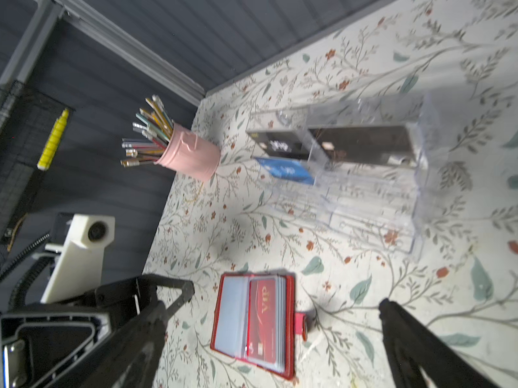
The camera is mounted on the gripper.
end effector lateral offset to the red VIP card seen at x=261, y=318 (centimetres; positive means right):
-2
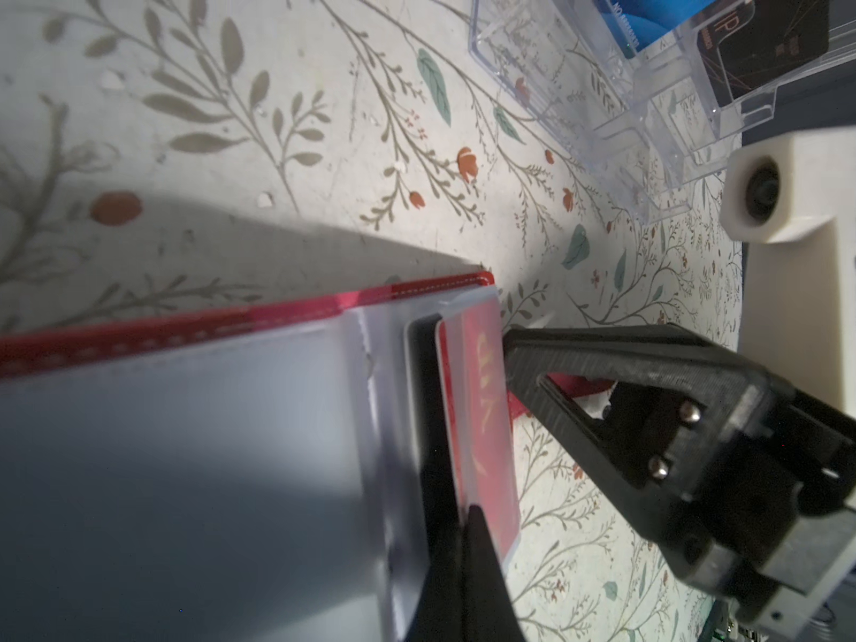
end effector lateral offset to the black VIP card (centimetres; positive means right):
17
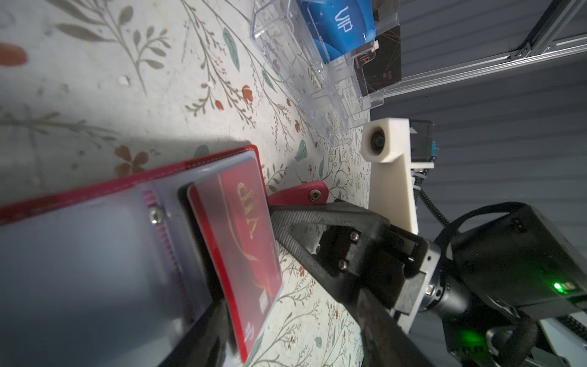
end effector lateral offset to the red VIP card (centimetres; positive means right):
-3
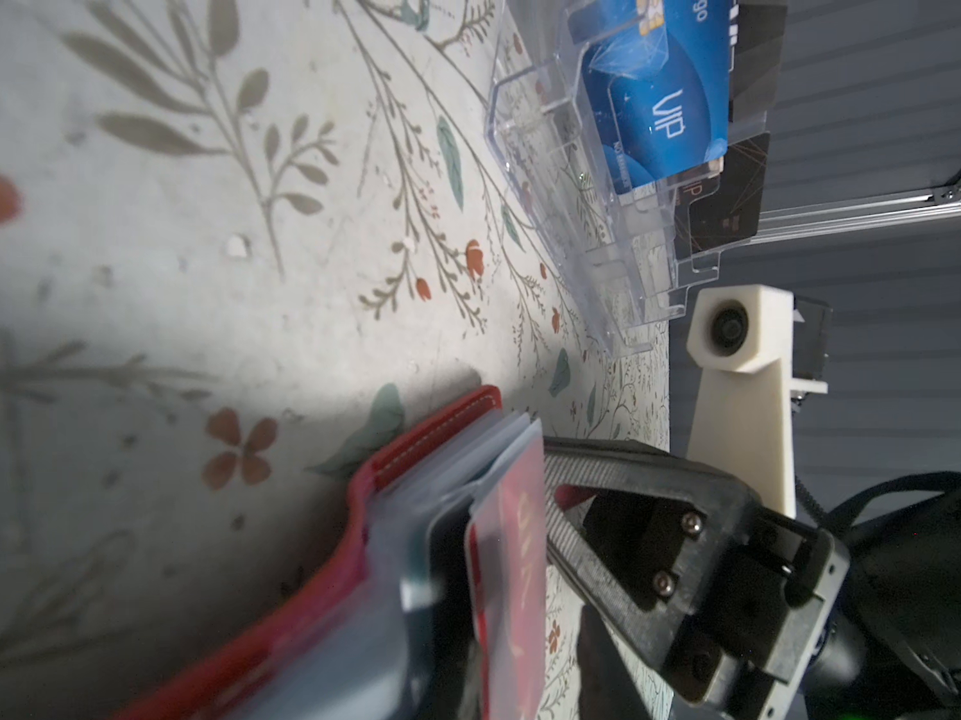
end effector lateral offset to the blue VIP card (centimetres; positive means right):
5
